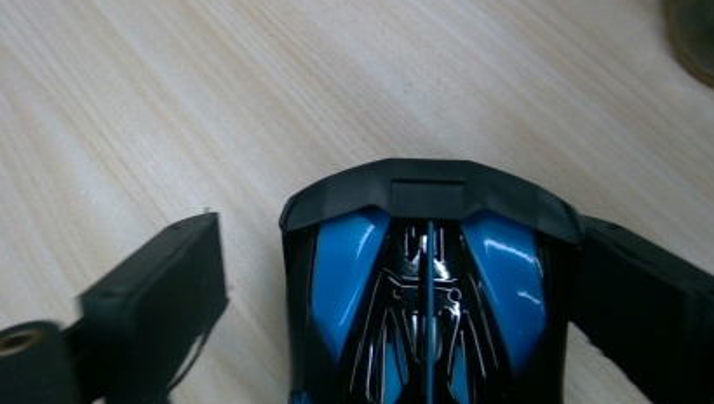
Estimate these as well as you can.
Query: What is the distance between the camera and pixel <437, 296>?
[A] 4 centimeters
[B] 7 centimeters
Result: B
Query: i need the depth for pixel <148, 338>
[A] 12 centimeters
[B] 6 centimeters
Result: B
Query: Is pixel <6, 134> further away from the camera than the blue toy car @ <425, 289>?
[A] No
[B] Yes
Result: B
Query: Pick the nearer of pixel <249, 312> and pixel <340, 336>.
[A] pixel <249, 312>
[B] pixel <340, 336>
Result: B
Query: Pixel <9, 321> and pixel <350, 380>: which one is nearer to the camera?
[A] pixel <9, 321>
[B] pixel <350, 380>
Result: B
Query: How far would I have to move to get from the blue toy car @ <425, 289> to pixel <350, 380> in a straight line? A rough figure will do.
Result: 2 centimeters.
